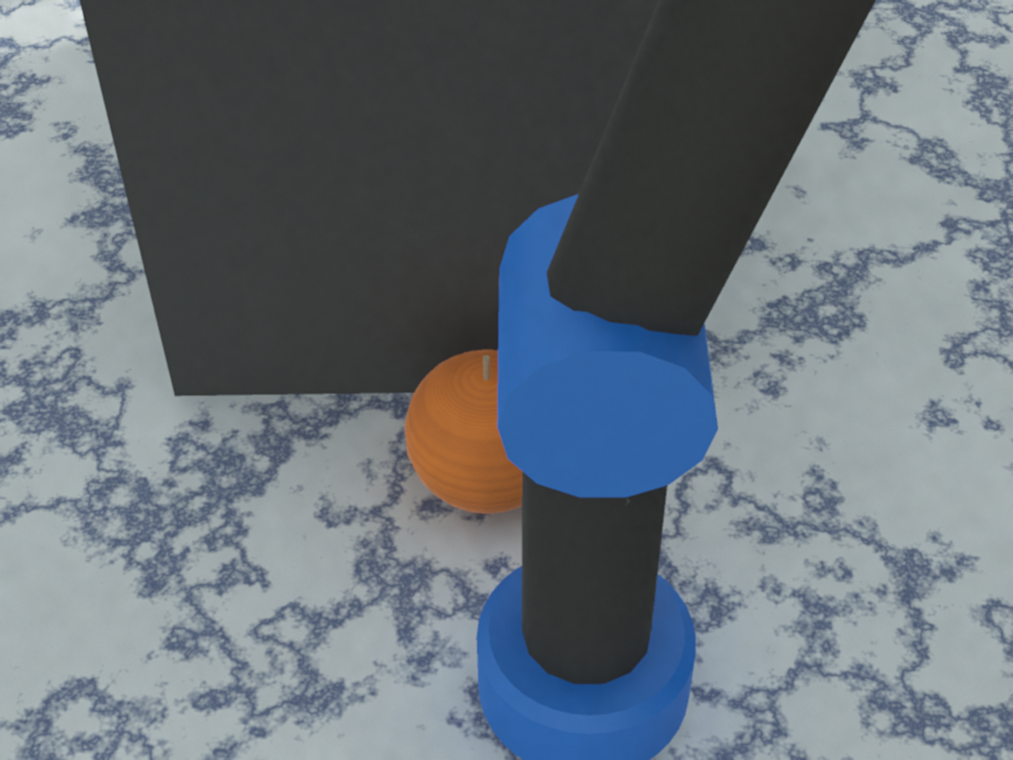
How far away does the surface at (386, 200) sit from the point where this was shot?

0.528 m

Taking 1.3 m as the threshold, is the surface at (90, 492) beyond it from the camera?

no

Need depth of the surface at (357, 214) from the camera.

0.532 m

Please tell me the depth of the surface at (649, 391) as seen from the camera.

0.355 m

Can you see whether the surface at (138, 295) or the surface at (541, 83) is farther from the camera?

the surface at (138, 295)

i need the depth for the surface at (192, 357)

0.583 m

